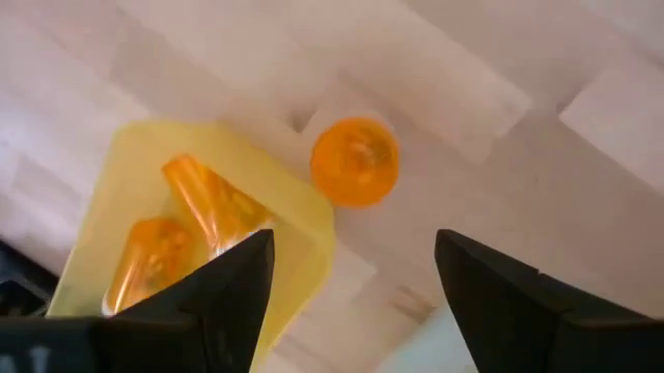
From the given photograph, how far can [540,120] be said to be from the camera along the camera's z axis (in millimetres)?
189

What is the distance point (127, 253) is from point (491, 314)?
9.50 inches

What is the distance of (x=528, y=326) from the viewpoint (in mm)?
67

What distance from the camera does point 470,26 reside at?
7.09 inches

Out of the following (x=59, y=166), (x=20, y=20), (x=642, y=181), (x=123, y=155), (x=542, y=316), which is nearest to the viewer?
(x=542, y=316)

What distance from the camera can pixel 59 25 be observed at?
0.219m

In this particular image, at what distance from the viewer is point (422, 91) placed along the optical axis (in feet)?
0.639

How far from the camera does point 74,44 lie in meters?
0.221

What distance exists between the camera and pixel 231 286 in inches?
2.77

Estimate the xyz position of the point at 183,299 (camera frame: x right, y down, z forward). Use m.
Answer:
(-0.028, 0.021, 0.063)

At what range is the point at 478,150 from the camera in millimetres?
200

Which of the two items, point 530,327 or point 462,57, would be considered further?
point 462,57

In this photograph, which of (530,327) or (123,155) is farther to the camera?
(123,155)

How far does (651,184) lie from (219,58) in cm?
26.2

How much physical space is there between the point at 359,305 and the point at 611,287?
0.530ft

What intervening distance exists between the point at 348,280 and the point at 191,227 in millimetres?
121

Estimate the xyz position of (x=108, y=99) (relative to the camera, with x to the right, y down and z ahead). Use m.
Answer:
(-0.152, -0.060, 0.228)
